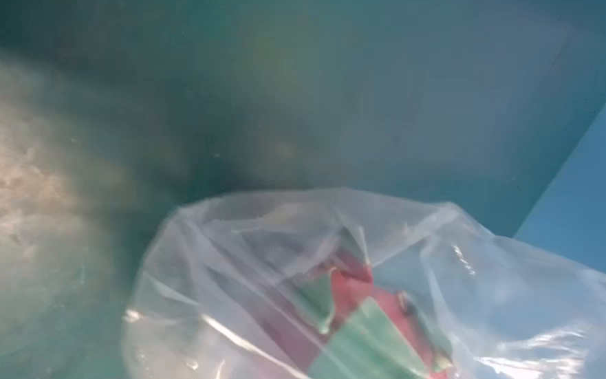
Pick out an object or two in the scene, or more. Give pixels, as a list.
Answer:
- red-and-green dragon fruit (376,360)

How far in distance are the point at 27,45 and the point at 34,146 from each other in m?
0.026

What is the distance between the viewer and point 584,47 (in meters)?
0.464

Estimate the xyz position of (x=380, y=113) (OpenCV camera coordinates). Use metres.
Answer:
(0.034, -0.035, 0.239)

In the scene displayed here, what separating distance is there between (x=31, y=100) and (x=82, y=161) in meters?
0.025

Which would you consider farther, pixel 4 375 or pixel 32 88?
pixel 4 375

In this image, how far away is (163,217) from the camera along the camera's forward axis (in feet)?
0.513

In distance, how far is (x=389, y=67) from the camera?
0.222 meters

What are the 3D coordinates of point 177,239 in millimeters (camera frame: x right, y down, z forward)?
(-45, 17, 165)

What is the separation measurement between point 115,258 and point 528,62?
1.062ft

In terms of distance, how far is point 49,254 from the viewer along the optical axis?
0.407 ft

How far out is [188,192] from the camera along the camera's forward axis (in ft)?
0.525

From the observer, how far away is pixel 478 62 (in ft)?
0.989

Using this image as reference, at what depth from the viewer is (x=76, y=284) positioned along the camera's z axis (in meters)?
0.140

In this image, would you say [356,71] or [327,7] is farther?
[356,71]

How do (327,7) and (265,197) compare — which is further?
(265,197)

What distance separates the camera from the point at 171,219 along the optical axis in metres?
0.160

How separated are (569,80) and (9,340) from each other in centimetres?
49.7
